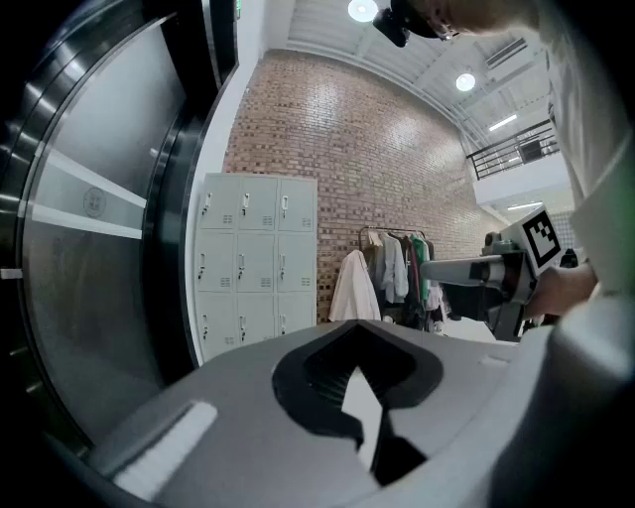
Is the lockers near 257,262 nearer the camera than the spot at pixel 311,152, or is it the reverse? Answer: The lockers near 257,262.
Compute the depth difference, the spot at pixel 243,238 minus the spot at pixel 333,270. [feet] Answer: -2.0 ft.
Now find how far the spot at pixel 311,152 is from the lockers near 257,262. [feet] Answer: 4.5 ft.
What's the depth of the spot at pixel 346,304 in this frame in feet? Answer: 4.6 ft.
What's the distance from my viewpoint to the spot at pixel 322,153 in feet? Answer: 5.1 ft.
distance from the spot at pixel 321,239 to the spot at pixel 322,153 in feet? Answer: 3.4 ft.
